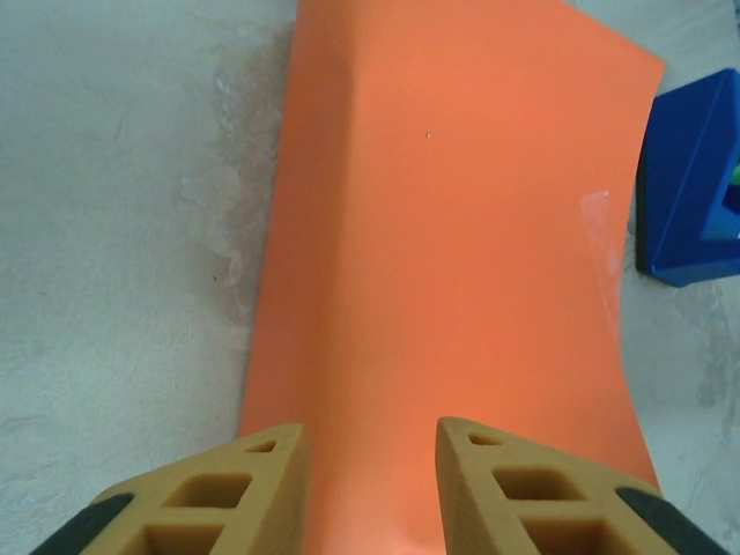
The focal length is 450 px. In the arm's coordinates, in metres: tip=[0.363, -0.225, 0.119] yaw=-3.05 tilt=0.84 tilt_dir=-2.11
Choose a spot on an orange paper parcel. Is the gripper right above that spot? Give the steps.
Orange paper parcel: at (460, 141)
Going straight down, the gripper lands at: (227, 400)
Offset right in the image ≈ 0.059 m
Offset up in the image ≈ 0.097 m
Image right, in the arm's axes = (cos(yaw), sin(yaw)) = (cos(-3.05), sin(-3.05)) = (-0.996, -0.091)
Image up, in the arm's axes = (-sin(yaw), cos(yaw)) = (0.091, -0.996)
Move = offset right · image right + offset up · image up = 0.059 · (-0.996, -0.091) + 0.097 · (0.091, -0.996) = (-0.050, -0.102) m
New position = tip + move = (0.363, -0.225) + (-0.050, -0.102) = (0.313, -0.327) m
Distance to move = √((-0.050)² + (-0.102)²) = 0.114 m
Lined up (within 0.02 m)? 0.114 ≥ 0.02, so no
